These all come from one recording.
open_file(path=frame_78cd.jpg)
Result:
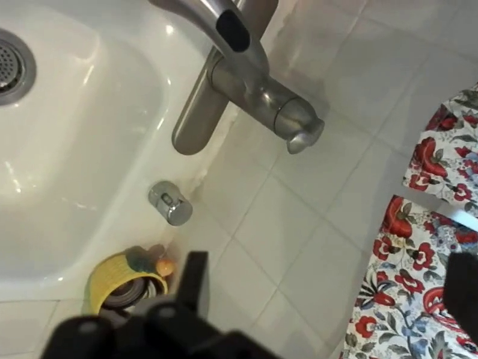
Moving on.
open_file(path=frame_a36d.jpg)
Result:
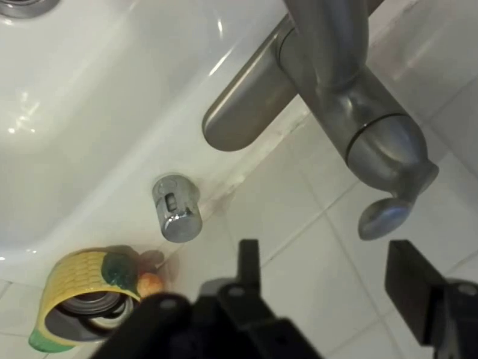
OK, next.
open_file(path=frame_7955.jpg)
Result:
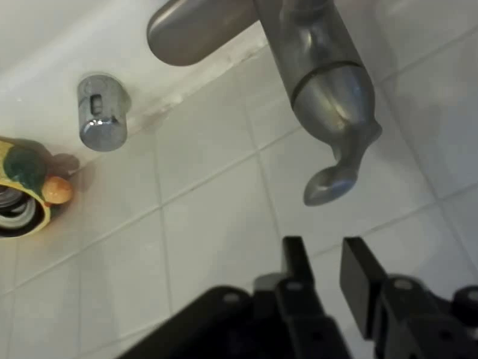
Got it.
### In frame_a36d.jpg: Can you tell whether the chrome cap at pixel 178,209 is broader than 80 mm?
No.

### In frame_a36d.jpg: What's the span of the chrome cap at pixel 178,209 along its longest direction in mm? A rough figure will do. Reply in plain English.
I'd put the chrome cap at pixel 178,209 at 76 mm.

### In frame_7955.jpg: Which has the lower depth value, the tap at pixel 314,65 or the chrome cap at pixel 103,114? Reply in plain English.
Looks like the tap.

